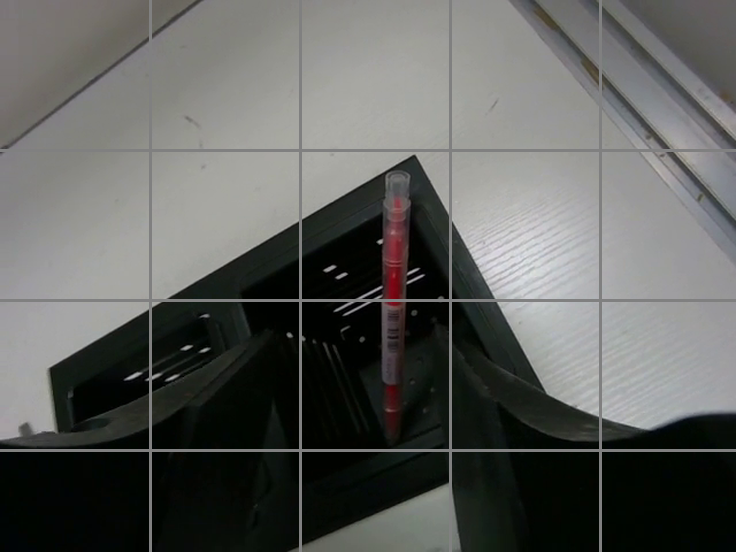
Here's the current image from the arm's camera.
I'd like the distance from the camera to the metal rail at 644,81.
290 millimeters
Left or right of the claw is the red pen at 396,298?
Right
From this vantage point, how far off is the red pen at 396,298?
159 millimeters
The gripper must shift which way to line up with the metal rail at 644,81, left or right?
Right
